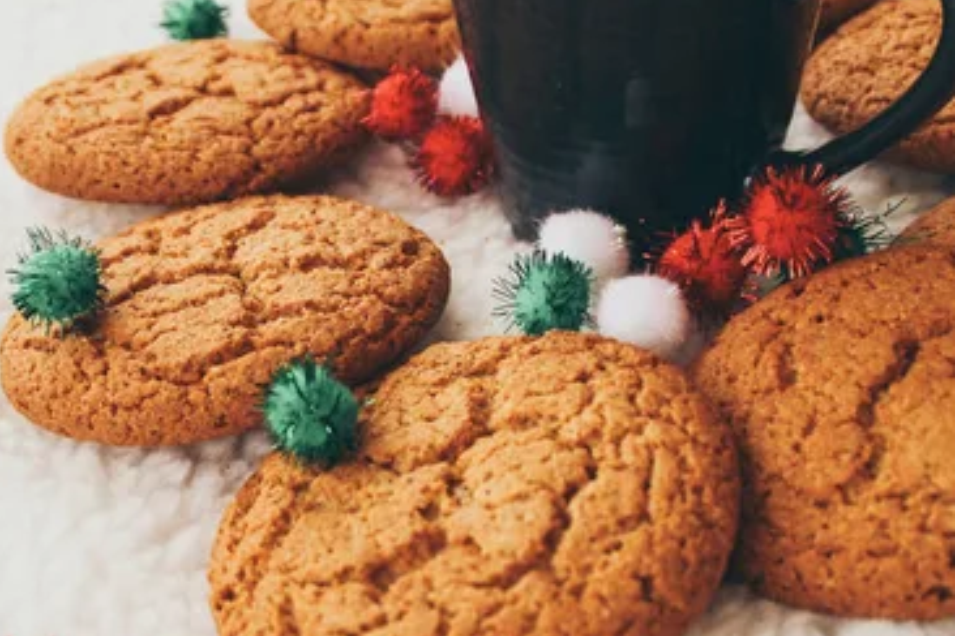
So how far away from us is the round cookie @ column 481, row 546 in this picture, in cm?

37.1 cm, roughly.

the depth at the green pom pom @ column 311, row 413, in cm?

I'd say 38.6 cm.

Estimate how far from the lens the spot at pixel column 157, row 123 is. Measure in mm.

The camera is 469 mm from the spot at pixel column 157, row 123.

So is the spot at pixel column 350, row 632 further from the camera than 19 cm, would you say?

yes

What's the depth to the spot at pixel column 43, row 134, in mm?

Its depth is about 474 mm.

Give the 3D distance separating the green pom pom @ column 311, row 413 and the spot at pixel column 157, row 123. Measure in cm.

Estimated: 10.8 cm.

